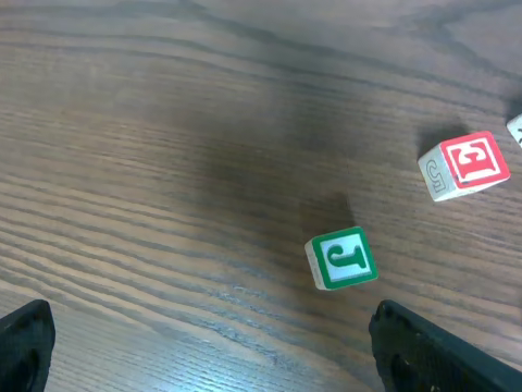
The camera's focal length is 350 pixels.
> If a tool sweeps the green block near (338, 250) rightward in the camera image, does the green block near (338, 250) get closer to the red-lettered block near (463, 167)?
Yes
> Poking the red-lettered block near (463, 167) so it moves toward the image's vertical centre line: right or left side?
Right
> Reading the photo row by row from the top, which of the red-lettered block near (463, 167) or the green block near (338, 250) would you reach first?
The red-lettered block
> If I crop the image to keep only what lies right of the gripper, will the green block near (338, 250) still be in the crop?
Yes
